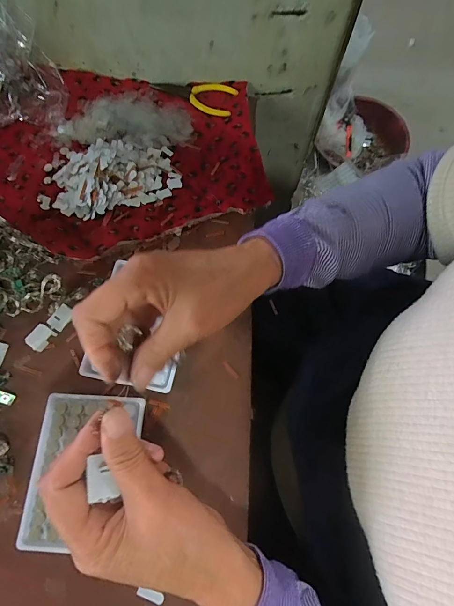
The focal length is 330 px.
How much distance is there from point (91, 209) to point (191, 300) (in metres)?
0.26

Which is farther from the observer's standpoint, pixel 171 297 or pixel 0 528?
pixel 0 528

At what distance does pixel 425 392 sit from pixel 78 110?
521 millimetres

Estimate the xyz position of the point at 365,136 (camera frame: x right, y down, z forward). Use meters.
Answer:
(0.574, -0.686, 1.376)

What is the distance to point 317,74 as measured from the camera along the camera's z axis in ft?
1.51

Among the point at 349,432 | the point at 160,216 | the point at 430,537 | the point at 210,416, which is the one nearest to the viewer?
the point at 430,537

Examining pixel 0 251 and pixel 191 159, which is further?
pixel 191 159

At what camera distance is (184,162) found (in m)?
0.43

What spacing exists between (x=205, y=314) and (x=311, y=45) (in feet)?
1.36

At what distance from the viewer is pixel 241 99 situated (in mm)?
459

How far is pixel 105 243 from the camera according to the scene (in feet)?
1.26

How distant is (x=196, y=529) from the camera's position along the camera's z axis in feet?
0.66

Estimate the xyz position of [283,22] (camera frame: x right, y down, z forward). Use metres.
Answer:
(0.068, -0.336, 0.399)

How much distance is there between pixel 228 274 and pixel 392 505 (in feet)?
0.61

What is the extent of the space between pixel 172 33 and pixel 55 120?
19.0 centimetres

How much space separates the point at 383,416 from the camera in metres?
0.25

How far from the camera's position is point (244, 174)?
418 millimetres

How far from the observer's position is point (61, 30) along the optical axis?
42.1cm

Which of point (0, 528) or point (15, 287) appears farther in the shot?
point (15, 287)

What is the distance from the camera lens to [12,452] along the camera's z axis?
1.059 ft

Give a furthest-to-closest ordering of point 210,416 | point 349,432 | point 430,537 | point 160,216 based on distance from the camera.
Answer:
point 160,216 > point 210,416 > point 349,432 > point 430,537

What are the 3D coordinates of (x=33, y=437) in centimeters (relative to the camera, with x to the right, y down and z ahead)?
(-19.2, 13.3, 33.0)

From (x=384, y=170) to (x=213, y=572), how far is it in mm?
349
